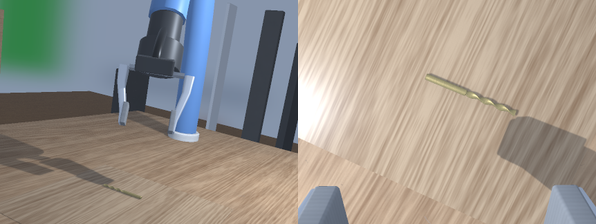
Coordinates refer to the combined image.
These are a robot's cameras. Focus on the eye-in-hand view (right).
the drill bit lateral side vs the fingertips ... Right.
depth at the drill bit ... 0.197m.
